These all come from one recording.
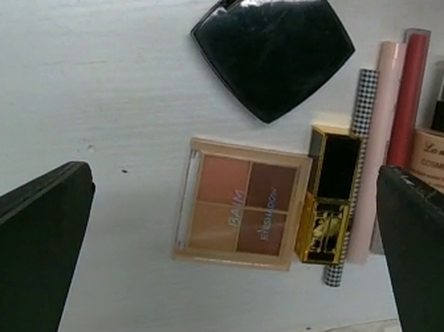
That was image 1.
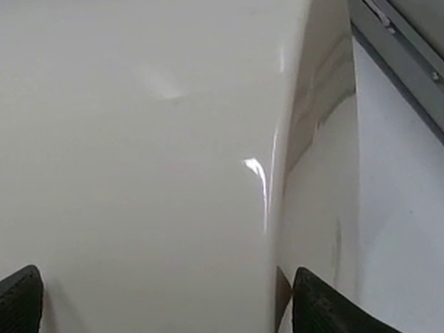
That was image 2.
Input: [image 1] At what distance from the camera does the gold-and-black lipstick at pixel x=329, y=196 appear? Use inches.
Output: 11.1
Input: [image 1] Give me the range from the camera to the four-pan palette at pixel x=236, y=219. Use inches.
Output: 11.5
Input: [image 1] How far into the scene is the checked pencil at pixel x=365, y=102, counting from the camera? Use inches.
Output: 11.3
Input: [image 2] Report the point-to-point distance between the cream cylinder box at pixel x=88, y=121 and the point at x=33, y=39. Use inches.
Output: 1.7
